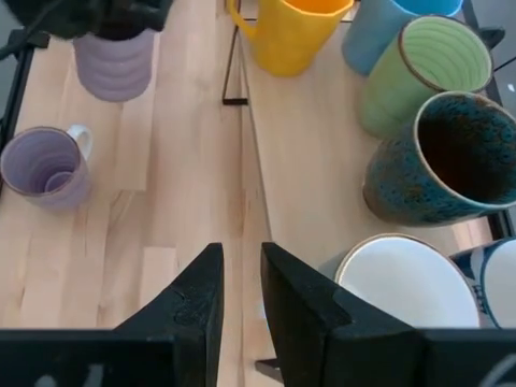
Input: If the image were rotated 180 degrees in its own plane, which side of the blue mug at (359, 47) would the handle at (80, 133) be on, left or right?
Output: right
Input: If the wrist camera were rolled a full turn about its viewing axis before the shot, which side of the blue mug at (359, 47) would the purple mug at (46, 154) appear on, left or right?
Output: left
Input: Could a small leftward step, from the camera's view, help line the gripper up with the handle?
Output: yes
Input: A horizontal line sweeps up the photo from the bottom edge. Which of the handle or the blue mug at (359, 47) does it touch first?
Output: the handle
